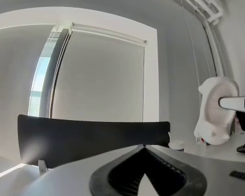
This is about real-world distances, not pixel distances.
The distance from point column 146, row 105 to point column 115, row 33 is 70.1 centimetres.
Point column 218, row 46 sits 102.9 centimetres from the camera.
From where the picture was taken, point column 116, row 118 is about 72.1 centimetres away.
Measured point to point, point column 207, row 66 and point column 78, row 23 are 151.0 centimetres apart.
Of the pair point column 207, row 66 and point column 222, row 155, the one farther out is point column 207, row 66.
